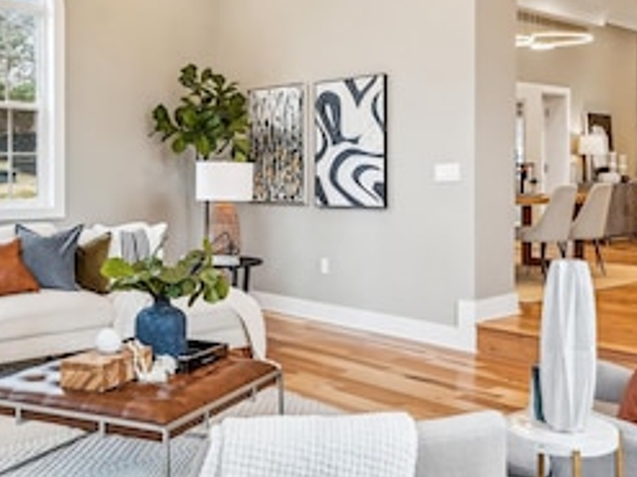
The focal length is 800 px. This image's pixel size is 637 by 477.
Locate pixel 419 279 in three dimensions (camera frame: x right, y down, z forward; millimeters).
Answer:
(705, 280, 5696)

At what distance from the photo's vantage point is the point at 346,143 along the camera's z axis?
610 centimetres

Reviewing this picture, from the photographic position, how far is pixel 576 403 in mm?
1792

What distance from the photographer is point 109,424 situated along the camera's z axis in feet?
9.37

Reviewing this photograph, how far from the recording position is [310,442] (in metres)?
1.36

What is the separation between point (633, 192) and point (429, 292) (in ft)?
24.6

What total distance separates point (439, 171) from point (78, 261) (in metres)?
2.50

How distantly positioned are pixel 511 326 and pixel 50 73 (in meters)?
4.05

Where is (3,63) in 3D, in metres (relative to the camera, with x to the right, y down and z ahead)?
(-2.47, -1.38, 6.14)

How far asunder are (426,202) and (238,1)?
2.80 metres

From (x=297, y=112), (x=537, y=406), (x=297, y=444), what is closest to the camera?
(x=297, y=444)

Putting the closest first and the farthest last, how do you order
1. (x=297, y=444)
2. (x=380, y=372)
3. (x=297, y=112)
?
(x=297, y=444) → (x=380, y=372) → (x=297, y=112)

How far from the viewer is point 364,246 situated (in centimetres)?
606

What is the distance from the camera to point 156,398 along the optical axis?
9.84 feet

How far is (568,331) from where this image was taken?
1.77 m

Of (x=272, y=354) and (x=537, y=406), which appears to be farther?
(x=272, y=354)

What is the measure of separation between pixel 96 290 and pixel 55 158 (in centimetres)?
174

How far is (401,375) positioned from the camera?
4829 millimetres

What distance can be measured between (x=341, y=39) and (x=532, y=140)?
17.7 ft

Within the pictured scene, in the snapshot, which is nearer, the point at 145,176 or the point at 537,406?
the point at 537,406

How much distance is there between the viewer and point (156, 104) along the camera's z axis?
6.94 meters

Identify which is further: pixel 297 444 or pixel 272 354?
pixel 272 354

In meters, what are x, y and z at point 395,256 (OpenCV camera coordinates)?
(0.56, 0.12, 5.85)
